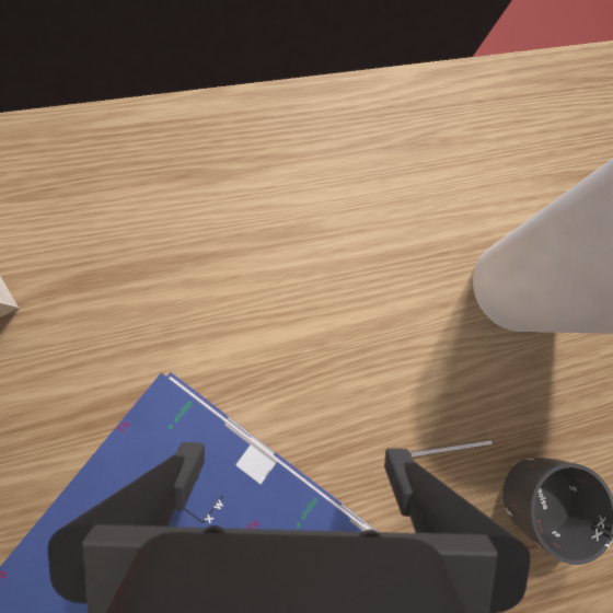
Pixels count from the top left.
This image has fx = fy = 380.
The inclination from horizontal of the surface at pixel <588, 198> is 83 deg.
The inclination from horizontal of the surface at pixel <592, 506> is 84 deg.
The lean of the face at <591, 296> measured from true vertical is 6 deg.
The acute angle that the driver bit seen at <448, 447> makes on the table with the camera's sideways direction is 6 deg.
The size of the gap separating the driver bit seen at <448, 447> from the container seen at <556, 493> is 16 millimeters.
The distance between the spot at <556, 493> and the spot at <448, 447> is 62 millimeters.
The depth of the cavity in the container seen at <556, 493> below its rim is 21 millimeters.
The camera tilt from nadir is 12 deg.
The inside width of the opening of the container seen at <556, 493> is 39 millimeters.
